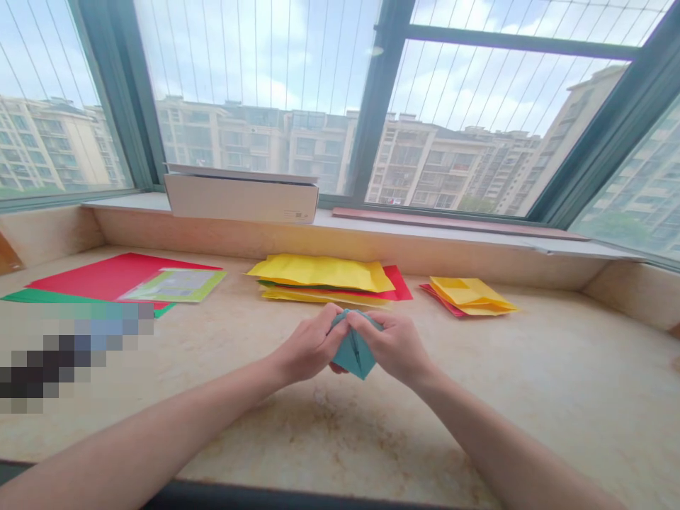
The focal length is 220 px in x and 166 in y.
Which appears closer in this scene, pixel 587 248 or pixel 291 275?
pixel 291 275

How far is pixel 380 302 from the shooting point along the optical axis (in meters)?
0.485

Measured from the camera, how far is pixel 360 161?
2.496 feet

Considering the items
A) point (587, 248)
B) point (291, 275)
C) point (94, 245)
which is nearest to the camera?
point (291, 275)

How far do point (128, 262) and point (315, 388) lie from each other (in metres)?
0.617

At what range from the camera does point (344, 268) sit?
0.581 m

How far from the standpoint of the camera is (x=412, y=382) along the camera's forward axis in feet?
0.839

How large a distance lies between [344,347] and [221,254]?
0.552 metres

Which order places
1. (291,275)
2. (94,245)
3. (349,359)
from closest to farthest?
(349,359) → (291,275) → (94,245)

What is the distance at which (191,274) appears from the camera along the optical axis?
528mm

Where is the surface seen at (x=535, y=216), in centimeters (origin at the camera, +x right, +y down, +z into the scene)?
(77.9, -20.6, 95.8)

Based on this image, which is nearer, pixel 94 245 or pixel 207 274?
pixel 207 274

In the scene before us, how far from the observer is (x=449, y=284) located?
620 mm

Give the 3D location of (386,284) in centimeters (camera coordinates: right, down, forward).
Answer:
(10.2, 8.6, 51.2)

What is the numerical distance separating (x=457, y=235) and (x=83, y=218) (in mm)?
1040

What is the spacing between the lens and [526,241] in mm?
683

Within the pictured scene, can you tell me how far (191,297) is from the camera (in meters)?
0.443

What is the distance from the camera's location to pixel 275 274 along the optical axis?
49.4 centimetres

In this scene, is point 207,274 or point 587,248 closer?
point 207,274

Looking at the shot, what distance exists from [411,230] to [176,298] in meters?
0.624

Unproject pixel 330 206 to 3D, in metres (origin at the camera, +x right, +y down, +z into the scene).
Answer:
(-0.038, -0.238, 0.816)

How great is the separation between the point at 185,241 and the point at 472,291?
0.814 metres

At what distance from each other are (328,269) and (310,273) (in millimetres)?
56
